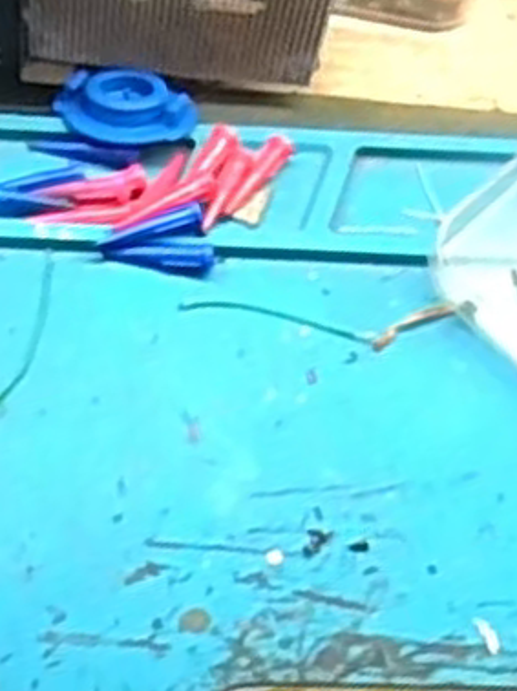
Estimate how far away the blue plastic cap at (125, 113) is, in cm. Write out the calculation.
Edge pixels: (53, 109), (197, 109)
Real size: about 3.9 cm
Size in the image = 197 - 53 = 144 px
Focal length: about 1220 px
Depth = focal length * real size / size in the image = 1220 * 3.9 / 144 = 33.0 cm
